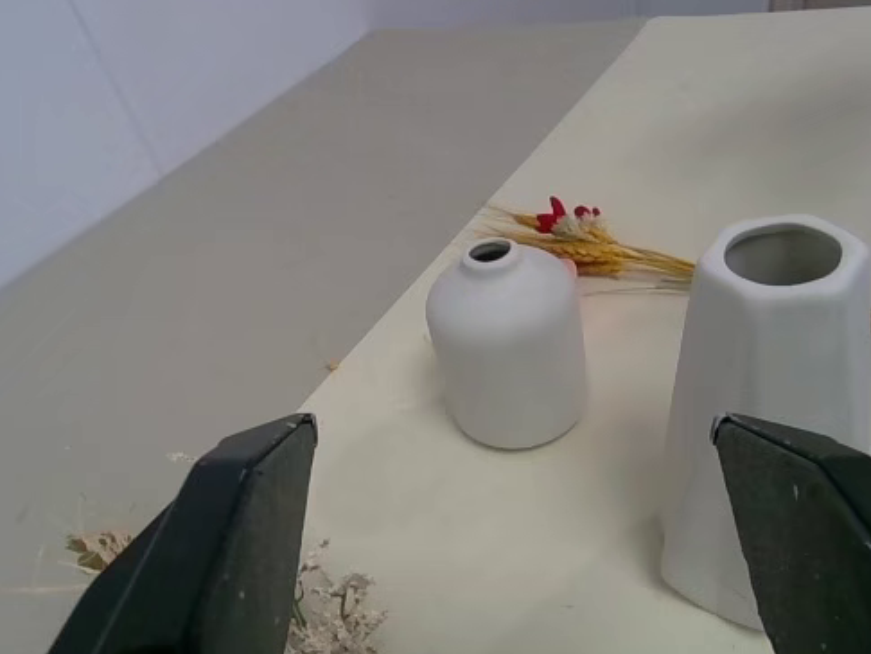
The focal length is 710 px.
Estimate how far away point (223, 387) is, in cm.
43.9
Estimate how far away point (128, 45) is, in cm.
67.4
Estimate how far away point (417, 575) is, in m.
0.309
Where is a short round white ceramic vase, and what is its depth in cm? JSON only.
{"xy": [503, 315], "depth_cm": 30.0}
